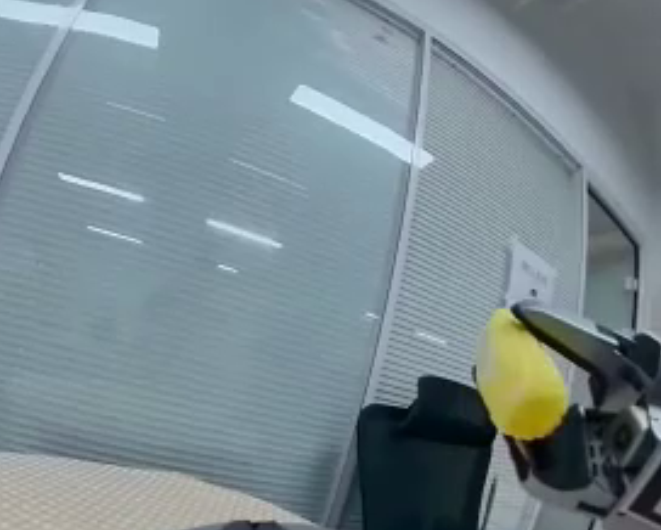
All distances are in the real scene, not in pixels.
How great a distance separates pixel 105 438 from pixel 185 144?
75.6 centimetres

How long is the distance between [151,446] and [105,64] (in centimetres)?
99.0

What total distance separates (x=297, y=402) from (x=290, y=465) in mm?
177

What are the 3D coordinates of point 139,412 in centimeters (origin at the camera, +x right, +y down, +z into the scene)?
(-43.4, 33.3, 71.8)

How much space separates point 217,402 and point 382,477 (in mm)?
463

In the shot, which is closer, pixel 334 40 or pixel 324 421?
pixel 324 421

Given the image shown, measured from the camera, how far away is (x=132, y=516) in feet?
1.361

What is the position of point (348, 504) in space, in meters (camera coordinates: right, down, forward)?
(0.082, 0.682, 0.931)

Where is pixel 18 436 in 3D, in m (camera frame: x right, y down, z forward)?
(-0.688, 0.361, 0.563)

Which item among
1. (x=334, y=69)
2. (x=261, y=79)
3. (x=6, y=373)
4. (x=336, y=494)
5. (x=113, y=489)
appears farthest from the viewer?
(x=334, y=69)

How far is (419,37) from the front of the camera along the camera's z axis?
4.615 feet

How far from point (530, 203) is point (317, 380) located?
4.036ft

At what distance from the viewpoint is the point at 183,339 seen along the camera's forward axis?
800mm

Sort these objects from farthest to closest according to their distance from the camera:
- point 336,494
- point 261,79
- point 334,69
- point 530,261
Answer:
point 530,261, point 334,69, point 261,79, point 336,494

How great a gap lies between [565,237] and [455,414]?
3.899 ft

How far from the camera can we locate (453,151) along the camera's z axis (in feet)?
4.474

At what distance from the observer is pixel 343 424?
975 millimetres

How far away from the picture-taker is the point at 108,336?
28.10 inches

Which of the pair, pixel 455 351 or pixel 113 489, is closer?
pixel 113 489

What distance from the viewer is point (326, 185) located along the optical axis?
41.99 inches

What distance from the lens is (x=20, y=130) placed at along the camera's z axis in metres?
0.683

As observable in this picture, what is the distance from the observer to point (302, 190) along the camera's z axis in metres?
1.025

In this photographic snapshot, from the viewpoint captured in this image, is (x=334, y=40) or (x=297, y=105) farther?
(x=334, y=40)
